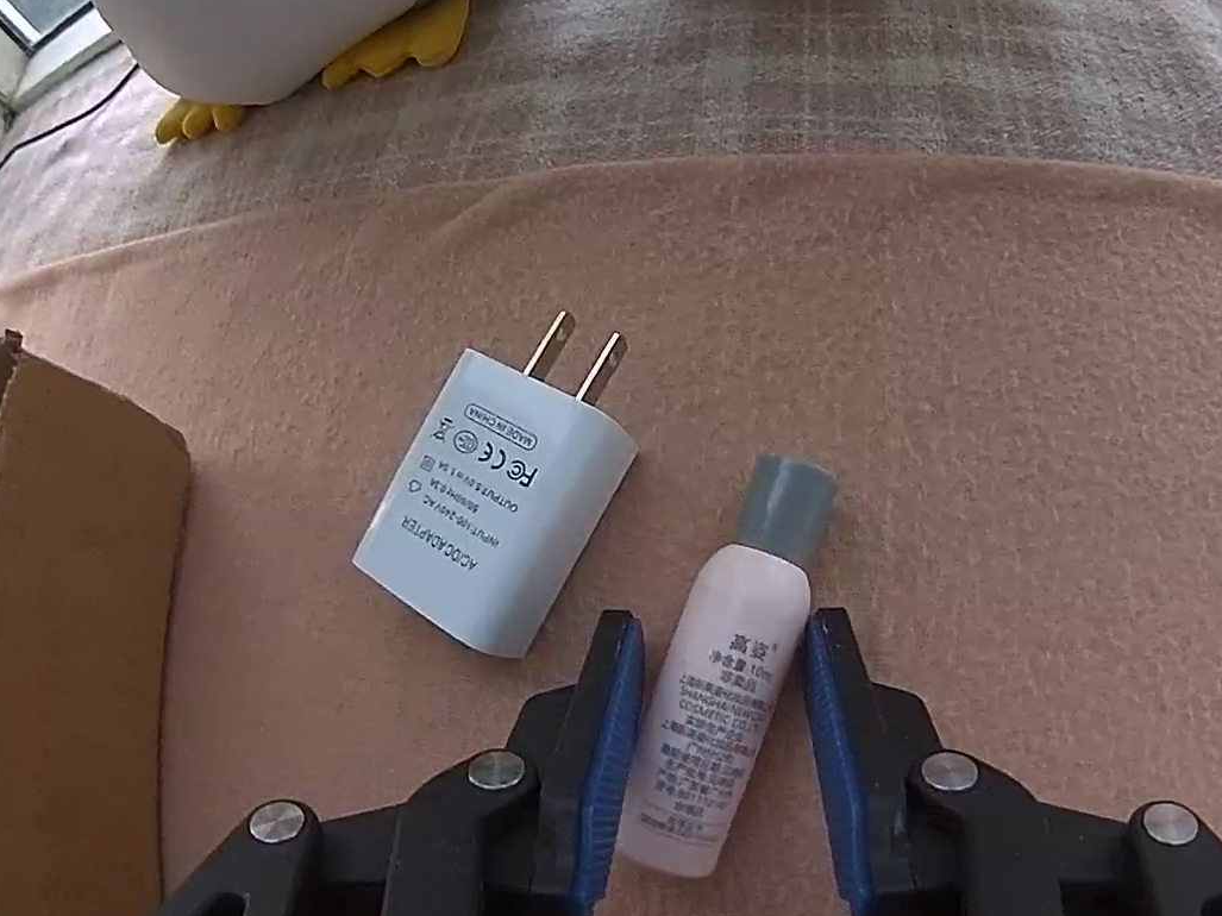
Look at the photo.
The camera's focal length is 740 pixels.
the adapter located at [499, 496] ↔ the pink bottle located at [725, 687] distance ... 4.9 cm.
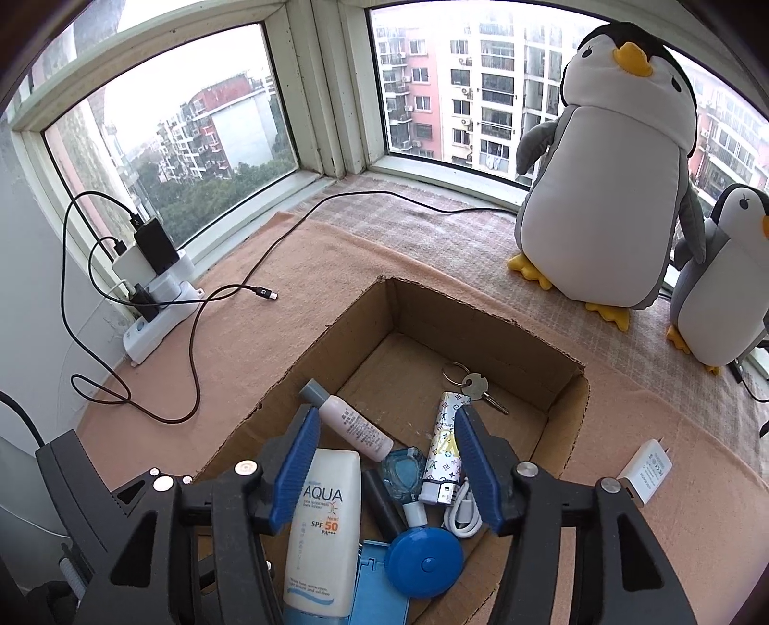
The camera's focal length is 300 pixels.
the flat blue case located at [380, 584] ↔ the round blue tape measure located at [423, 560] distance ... 3.5 cm.
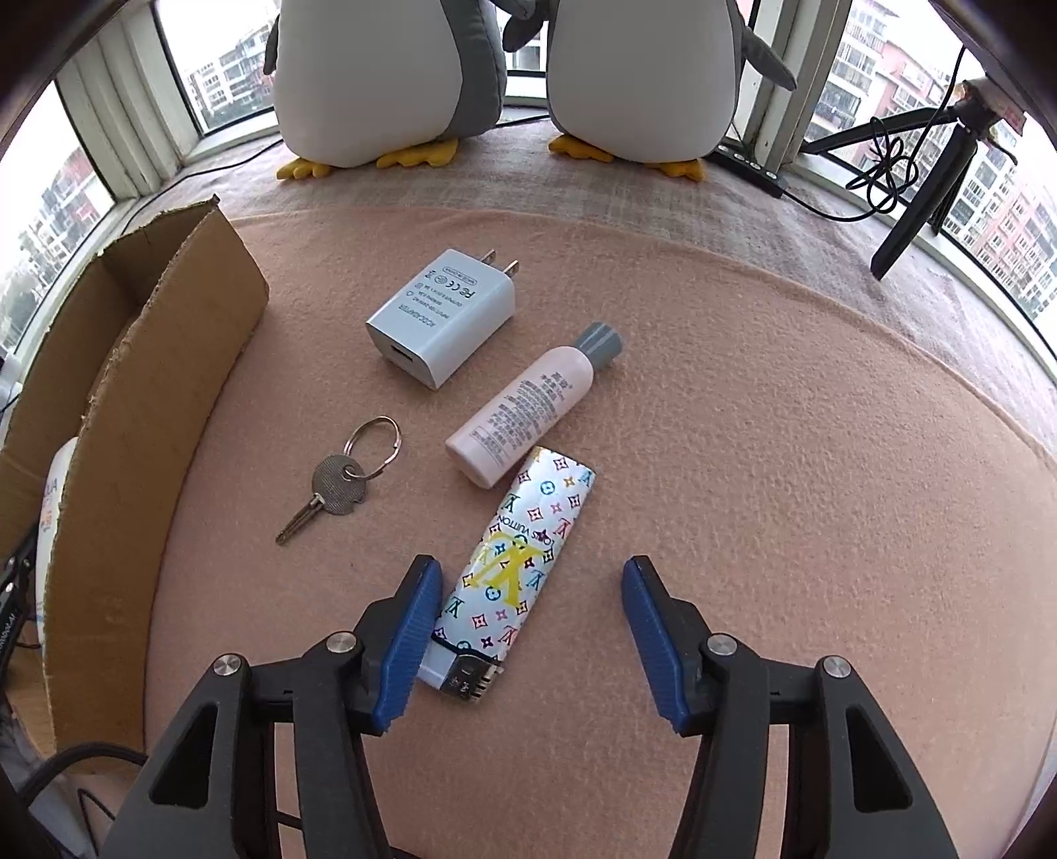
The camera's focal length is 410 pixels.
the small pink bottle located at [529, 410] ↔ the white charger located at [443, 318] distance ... 4.6 cm.
